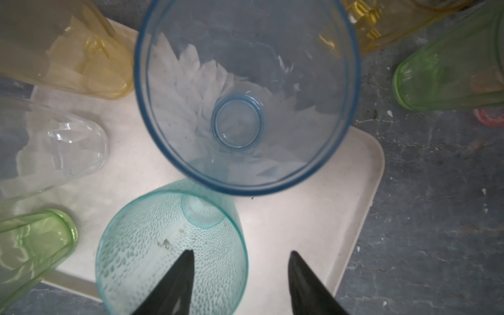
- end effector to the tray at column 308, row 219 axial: 9.9 cm
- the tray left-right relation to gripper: right
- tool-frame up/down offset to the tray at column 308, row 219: down: 7.0 cm
